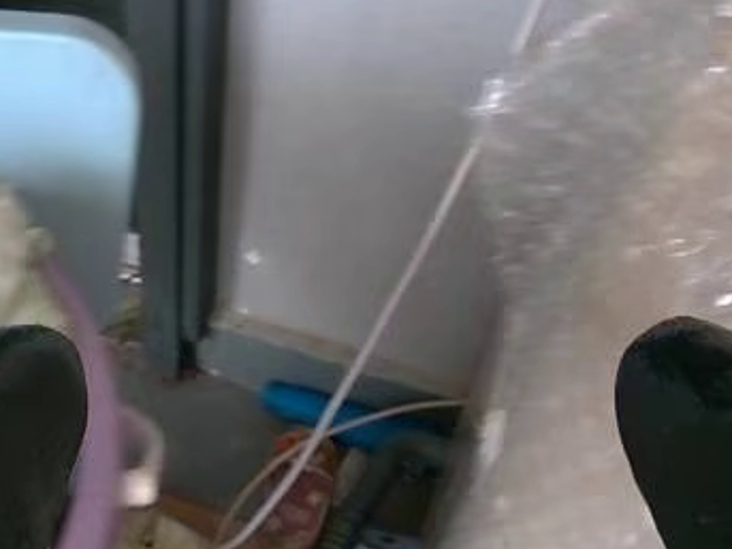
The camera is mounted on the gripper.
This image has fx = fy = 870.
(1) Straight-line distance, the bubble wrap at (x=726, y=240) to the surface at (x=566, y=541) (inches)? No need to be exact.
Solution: 4 inches
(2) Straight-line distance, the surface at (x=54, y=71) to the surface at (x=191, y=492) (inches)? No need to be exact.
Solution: 25 inches
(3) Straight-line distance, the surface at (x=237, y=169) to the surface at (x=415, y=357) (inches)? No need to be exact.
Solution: 11 inches
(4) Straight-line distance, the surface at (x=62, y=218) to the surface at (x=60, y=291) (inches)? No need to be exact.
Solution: 4 inches
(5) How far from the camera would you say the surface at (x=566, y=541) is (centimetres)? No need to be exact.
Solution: 24 centimetres
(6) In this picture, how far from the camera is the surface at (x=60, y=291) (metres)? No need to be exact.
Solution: 0.32 metres
